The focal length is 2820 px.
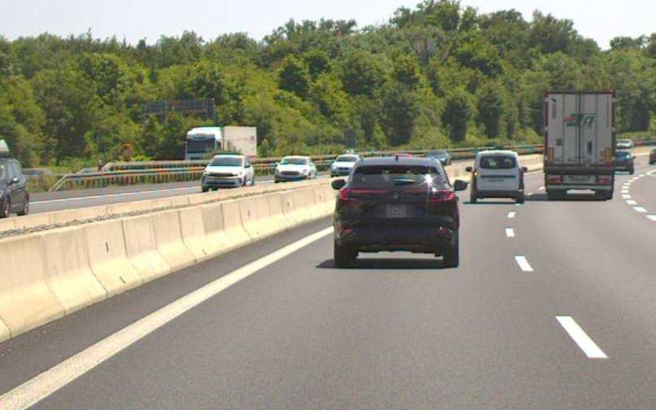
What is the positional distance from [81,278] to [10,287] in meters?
4.12

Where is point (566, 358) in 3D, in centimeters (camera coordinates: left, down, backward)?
(-181, 116, -2131)

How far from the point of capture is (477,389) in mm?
18609

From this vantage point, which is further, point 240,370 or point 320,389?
point 240,370

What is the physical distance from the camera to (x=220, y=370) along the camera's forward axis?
19992 millimetres

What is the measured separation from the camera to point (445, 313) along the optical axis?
90.1 feet

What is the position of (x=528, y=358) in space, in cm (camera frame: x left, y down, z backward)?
(-151, 115, -2125)

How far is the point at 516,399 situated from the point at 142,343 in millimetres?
5688

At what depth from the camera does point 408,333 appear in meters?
24.5

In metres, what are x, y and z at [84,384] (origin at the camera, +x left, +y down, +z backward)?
(1.63, 1.19, -18.94)

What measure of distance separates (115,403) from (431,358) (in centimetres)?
434

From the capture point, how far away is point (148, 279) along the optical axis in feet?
106

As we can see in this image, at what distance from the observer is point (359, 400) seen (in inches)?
699

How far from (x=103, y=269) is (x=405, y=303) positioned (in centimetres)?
323

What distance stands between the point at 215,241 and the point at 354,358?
20753 mm

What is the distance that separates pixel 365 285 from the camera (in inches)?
1302

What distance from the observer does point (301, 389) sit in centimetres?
1833

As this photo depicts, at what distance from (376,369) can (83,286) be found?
313 inches

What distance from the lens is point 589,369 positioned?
20398 mm
